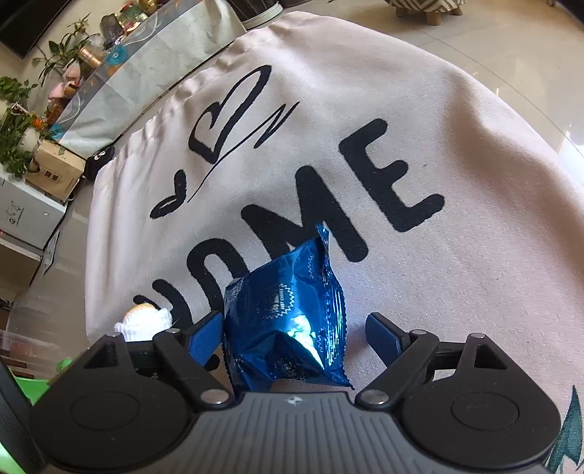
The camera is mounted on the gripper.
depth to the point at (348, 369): 15.5 cm
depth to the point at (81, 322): 83.4 cm
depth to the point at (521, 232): 12.8 cm
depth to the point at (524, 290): 11.9 cm
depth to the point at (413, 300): 15.1 cm
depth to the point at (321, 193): 18.9 cm
